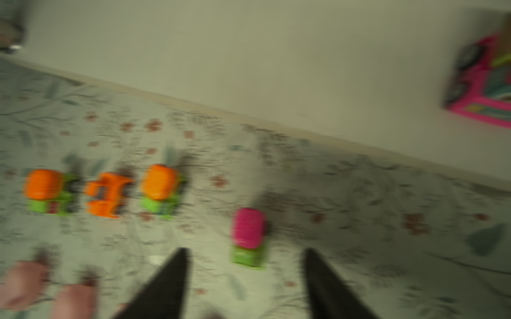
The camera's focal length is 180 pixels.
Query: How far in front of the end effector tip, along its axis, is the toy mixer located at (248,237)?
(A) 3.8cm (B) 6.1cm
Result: A
